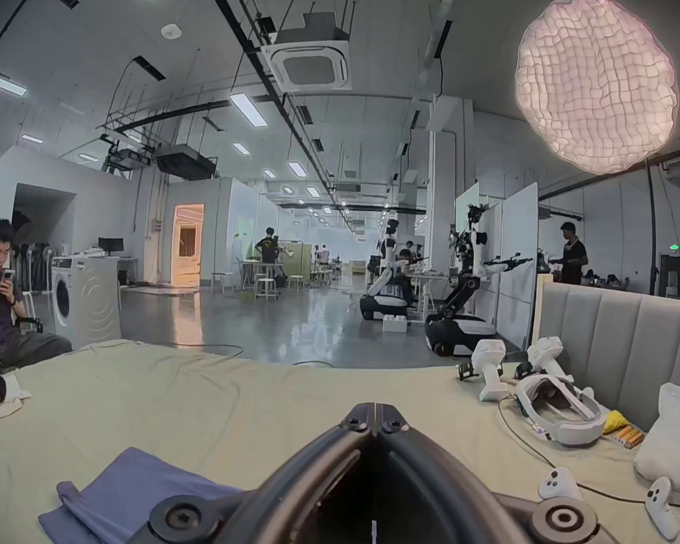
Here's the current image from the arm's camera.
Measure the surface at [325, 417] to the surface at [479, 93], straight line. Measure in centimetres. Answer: 677.9cm
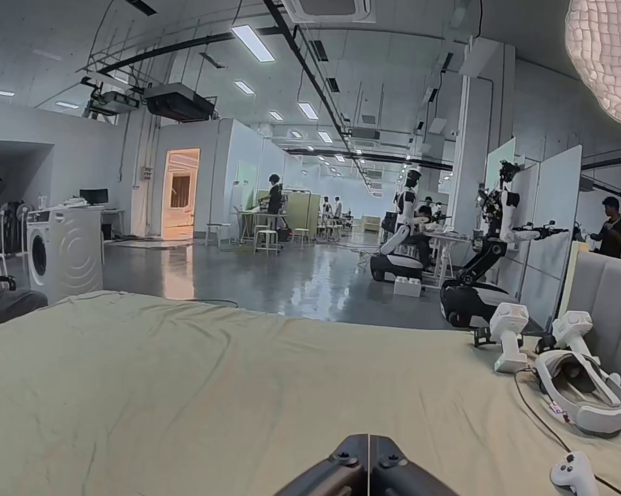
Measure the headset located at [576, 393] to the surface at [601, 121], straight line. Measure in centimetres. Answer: 832.6cm
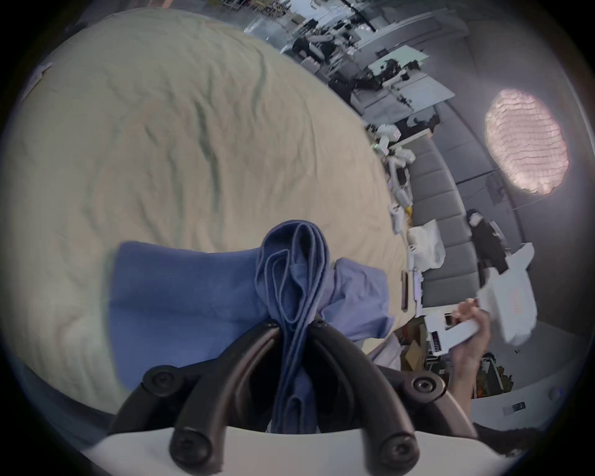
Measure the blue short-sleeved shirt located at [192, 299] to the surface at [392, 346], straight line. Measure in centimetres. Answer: 55.4cm
